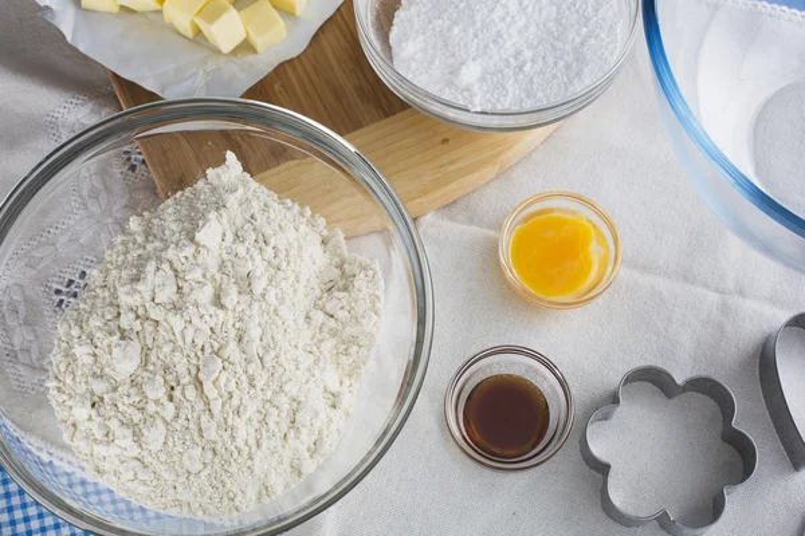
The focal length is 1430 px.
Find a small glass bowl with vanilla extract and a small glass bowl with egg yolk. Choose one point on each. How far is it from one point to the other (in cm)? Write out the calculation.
Small glass bowl with vanilla extract: pixel (509, 408), depth ≈ 70.5 cm
Small glass bowl with egg yolk: pixel (560, 249), depth ≈ 71.0 cm
Difference in the image plane ≈ 8.2 cm
Depth difference = 71.0 − 70.5 = 0.5 cm
Distance = √(difference in the image plane² + depth difference²) = √(8.2² + 0.5²) = 8.2 cm
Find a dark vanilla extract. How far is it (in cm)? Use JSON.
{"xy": [506, 416], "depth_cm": 70.5}
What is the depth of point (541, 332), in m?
0.713
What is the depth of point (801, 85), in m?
0.706
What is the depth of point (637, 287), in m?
0.721
